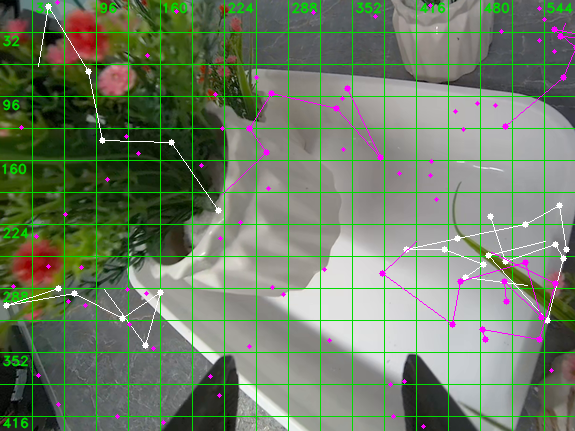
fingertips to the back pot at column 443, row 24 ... Right by 10.3 centimetres, then up by 9.3 centimetres, then forward by 24.9 centimetres
